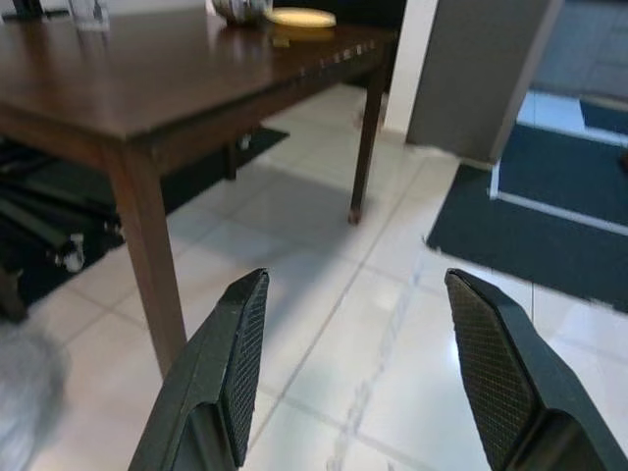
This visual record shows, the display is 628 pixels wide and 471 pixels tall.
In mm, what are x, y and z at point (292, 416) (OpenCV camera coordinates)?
(-48, 413, 896)

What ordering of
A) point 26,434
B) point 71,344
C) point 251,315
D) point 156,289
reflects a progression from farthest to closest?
point 71,344, point 26,434, point 156,289, point 251,315

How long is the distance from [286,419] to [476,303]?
0.898 meters

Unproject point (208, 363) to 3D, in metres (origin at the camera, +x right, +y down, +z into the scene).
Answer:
(-0.020, 0.024, 0.074)

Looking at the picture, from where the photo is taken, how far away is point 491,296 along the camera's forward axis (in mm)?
89

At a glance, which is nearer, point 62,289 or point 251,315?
point 251,315

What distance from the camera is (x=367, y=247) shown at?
4.681ft

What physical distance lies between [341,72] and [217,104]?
1.483 feet

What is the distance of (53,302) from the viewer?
1106 millimetres

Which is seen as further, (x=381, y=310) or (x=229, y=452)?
(x=381, y=310)

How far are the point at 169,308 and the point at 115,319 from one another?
559 mm

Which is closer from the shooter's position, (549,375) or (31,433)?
(549,375)

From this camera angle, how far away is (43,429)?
82.4 centimetres

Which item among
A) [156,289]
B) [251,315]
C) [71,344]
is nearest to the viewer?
[251,315]

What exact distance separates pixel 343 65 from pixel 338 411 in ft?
2.589

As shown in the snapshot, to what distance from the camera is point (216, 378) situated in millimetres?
71

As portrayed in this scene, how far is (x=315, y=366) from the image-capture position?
1.005 m

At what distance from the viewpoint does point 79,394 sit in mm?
893

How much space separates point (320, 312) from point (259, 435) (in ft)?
1.270

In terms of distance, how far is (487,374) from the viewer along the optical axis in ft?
0.278

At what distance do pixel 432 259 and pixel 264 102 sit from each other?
941 millimetres

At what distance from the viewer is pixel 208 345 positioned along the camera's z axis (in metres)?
0.077

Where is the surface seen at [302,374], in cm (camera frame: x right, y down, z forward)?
(-2.9, 34.9, 98.5)
